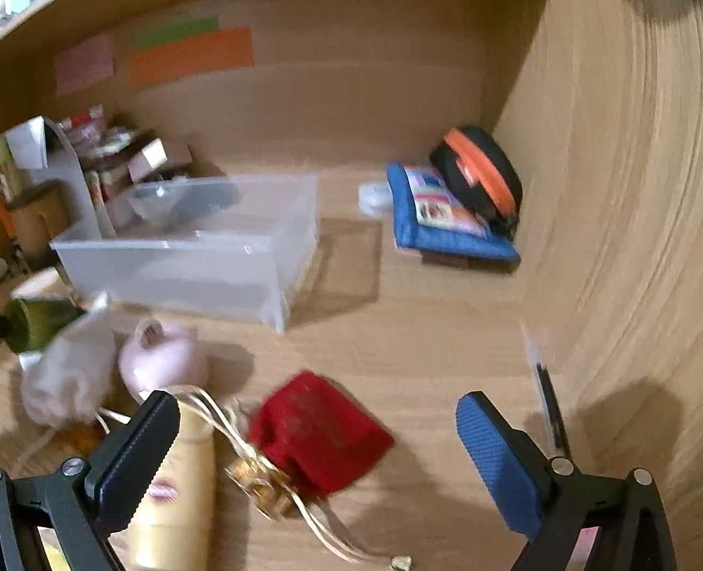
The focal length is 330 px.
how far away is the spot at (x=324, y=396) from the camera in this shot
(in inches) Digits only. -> 7.7
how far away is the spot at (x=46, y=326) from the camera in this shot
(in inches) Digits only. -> 5.9
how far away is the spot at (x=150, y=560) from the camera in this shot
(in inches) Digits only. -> 3.5
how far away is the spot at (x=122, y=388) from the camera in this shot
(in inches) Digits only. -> 7.7
